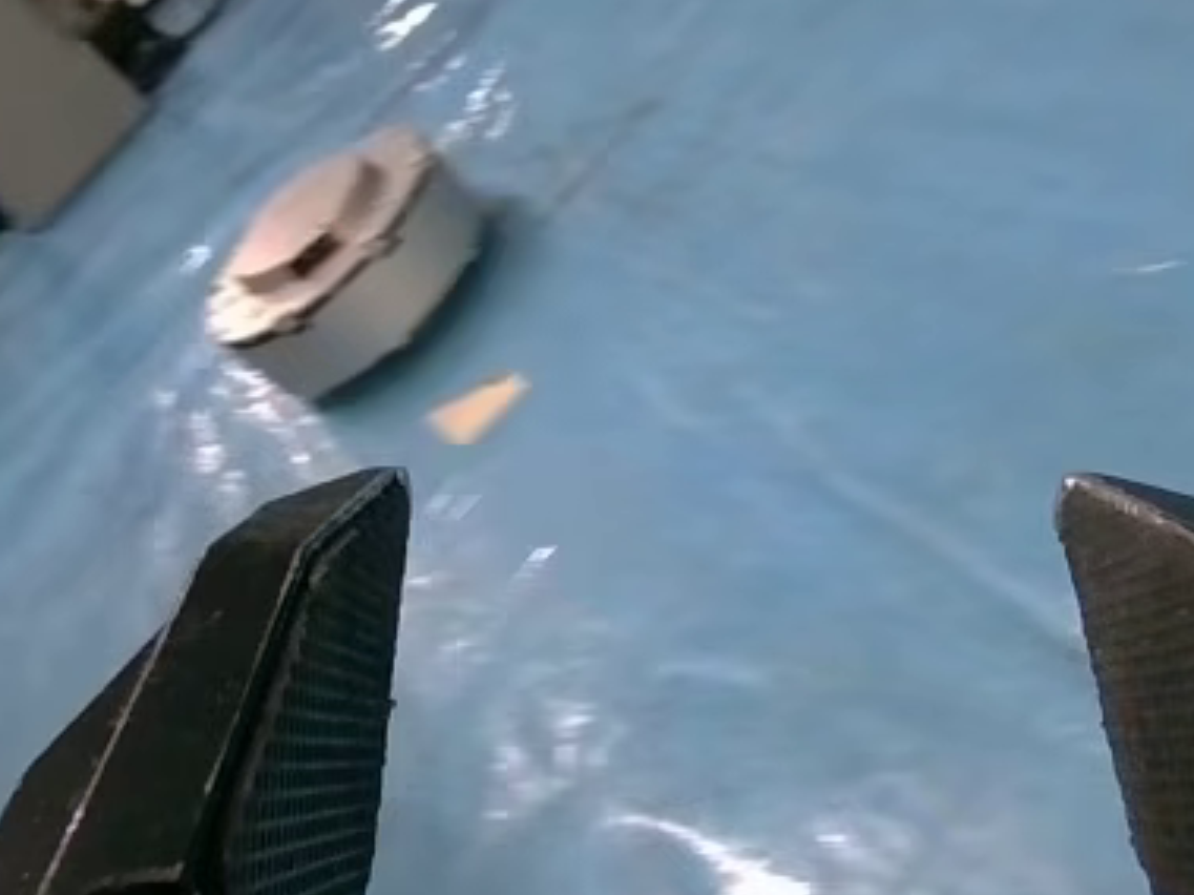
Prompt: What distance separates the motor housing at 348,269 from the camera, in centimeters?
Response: 32.9 cm

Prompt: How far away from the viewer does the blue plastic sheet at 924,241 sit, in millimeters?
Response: 255 mm

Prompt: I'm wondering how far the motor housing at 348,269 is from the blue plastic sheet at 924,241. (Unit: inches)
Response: 6.0 in

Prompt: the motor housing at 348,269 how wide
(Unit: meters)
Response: 0.078 m

